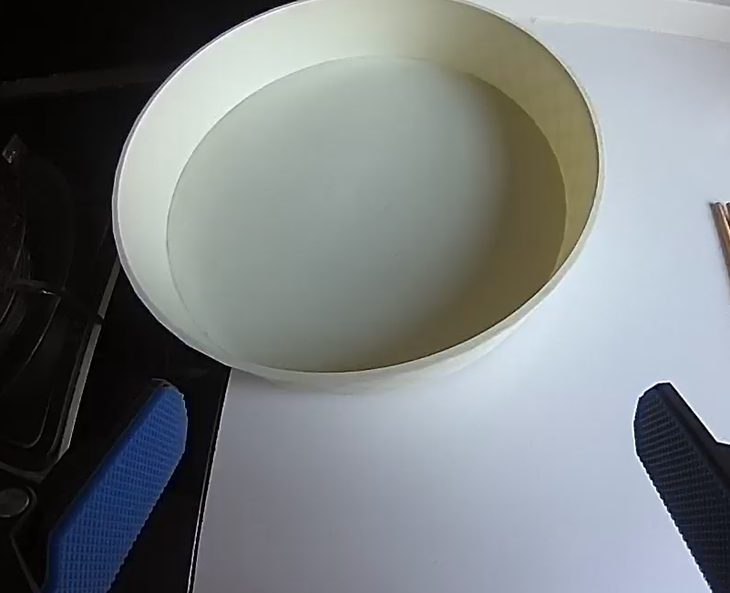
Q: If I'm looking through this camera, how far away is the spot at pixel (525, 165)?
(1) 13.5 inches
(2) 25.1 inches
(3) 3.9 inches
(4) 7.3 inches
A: (1)
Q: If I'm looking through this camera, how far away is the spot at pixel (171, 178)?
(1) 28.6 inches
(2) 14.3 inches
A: (2)
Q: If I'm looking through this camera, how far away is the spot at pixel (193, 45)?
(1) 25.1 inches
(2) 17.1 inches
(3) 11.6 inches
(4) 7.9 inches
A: (2)
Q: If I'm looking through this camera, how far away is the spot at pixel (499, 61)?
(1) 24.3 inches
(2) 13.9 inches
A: (2)
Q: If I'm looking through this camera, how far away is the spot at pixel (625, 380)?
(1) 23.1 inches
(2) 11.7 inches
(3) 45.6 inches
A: (2)
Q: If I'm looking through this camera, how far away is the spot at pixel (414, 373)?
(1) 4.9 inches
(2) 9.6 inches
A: (2)
